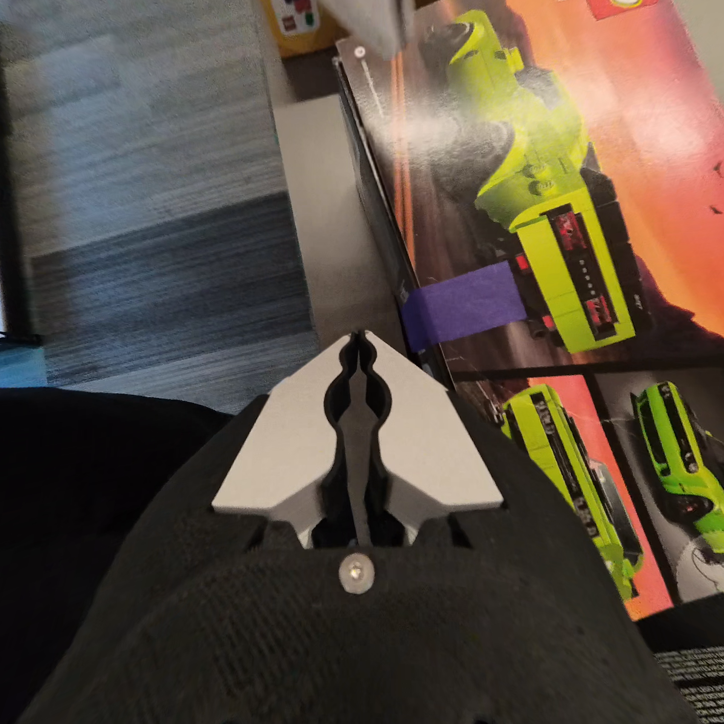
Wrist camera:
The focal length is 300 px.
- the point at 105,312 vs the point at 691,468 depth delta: 0.891 m
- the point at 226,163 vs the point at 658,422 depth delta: 0.870 m
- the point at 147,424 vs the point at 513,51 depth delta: 0.158 m
